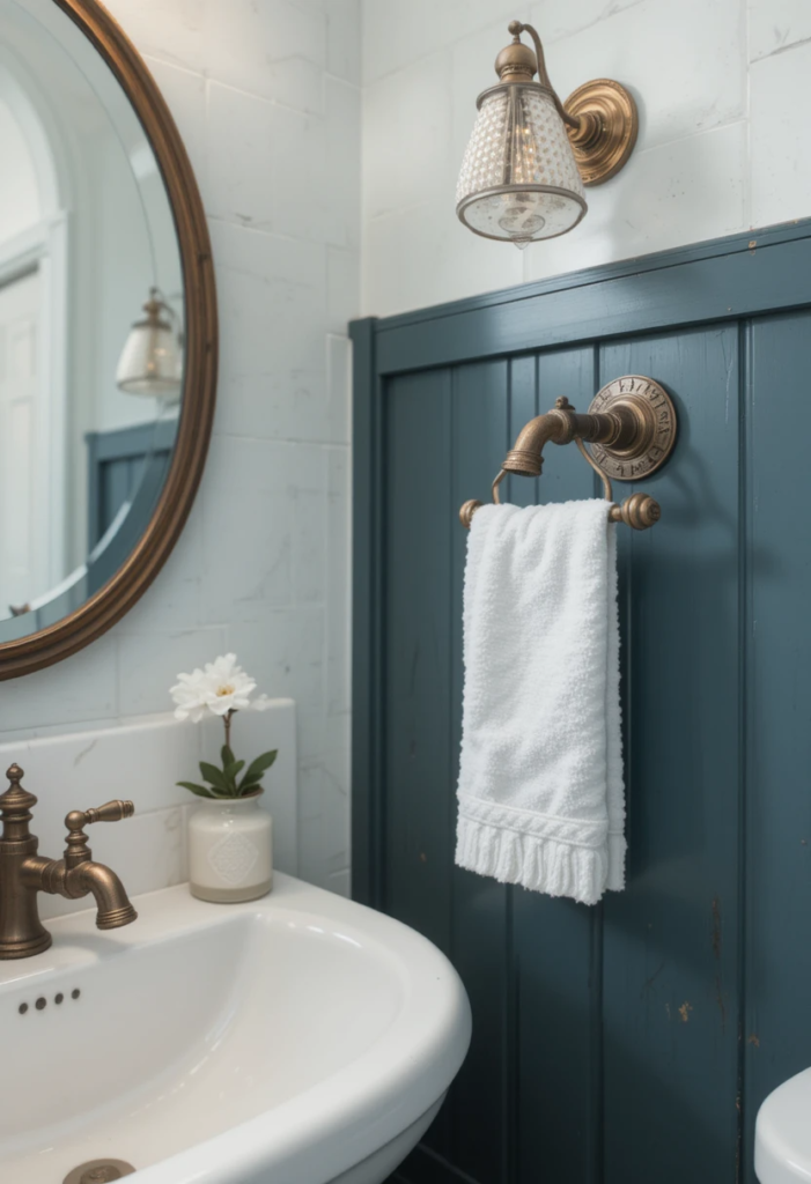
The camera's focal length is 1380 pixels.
[INFO] max dimension of the white towel at x=542, y=703 (meters): 0.34
[INFO] the small embossed vase at x=230, y=850 physical width (meters): 0.08
[INFO] estimated 3D distance, the wall sconce at x=539, y=148 to the small embossed vase at x=230, y=850 (meters): 0.69
[INFO] width of the wall sconce at x=539, y=148 in scene (meters): 0.16
[INFO] the white towel at x=542, y=703 width across (meters): 0.13
